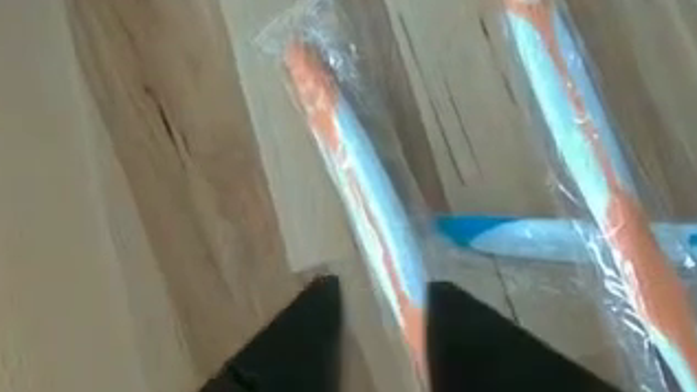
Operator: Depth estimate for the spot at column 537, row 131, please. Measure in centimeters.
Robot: Maybe 19.1 centimeters.
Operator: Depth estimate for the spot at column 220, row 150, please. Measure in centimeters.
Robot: Maybe 19.6 centimeters.
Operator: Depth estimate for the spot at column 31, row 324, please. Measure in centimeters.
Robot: Maybe 18.9 centimeters.
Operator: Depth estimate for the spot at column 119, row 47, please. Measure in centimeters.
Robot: Maybe 20.4 centimeters.
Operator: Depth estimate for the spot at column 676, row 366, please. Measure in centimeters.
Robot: Maybe 16.0 centimeters.
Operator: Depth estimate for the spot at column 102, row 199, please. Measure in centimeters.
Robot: Maybe 19.5 centimeters.
